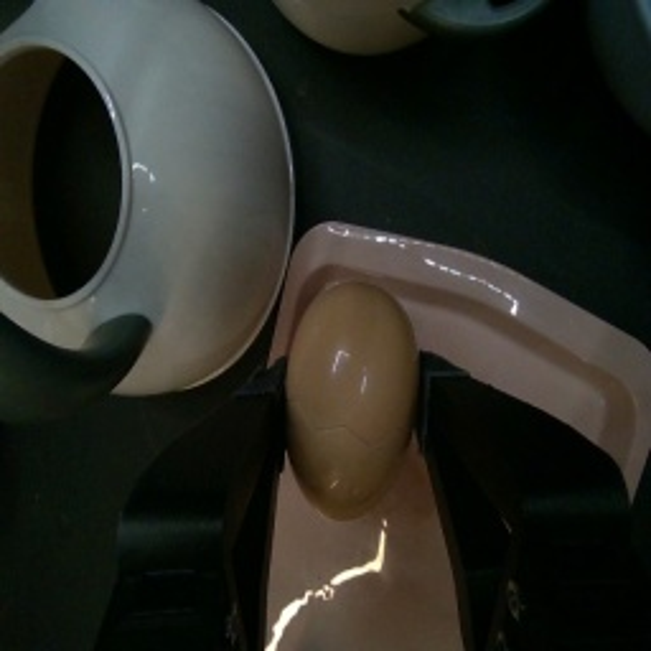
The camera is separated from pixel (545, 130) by 17.6 cm.
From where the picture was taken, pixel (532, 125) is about 17.7 cm away.
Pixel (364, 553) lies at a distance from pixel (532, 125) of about 17.2 cm.
